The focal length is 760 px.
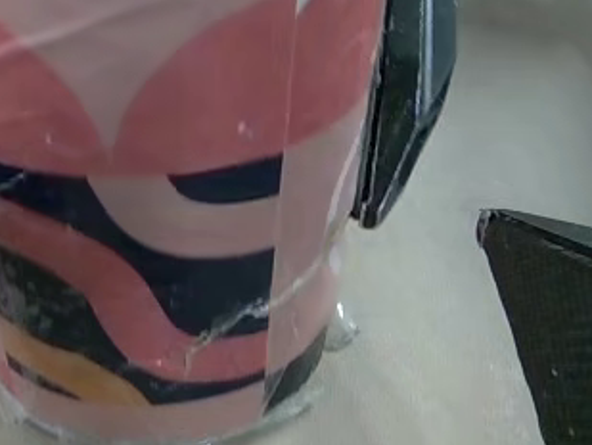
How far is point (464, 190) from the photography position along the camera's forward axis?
7.20 inches

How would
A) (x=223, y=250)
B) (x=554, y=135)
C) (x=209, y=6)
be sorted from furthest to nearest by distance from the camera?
1. (x=554, y=135)
2. (x=223, y=250)
3. (x=209, y=6)

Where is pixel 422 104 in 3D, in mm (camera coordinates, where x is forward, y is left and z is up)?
(136, -22, 21)

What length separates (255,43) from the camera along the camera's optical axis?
76mm

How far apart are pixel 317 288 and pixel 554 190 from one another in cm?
9.3

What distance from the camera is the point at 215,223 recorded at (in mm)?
89

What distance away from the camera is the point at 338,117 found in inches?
3.64

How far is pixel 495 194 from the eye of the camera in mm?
183

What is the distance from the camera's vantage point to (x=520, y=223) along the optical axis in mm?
99

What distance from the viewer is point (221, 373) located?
11.0 centimetres

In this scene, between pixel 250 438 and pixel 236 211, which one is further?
pixel 250 438

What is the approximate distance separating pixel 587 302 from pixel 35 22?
63 millimetres

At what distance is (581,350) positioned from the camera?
0.276 ft

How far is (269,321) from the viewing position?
0.108m

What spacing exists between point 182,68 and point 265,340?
4.9 cm

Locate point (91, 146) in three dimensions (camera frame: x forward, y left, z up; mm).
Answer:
(79, 22, 8)

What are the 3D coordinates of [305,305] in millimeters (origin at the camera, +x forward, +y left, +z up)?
(114, -1, -12)

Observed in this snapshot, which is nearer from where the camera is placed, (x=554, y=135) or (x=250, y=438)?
(x=250, y=438)

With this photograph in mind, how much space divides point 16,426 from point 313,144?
0.073 metres

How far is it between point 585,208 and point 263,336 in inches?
4.01

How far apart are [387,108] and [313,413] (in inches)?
2.15

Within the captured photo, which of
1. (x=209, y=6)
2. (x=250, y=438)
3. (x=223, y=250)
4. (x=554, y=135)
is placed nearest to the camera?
(x=209, y=6)

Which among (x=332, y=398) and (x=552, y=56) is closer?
(x=332, y=398)
